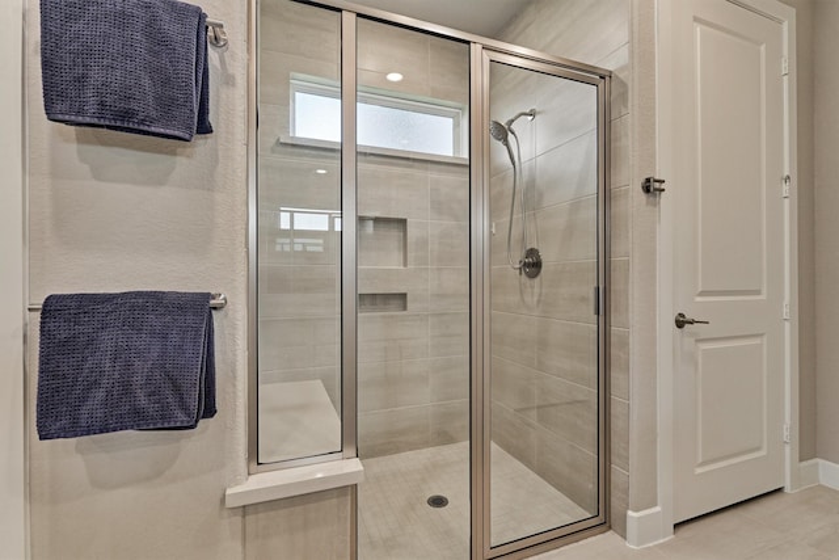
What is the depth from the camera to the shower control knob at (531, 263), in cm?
193.2
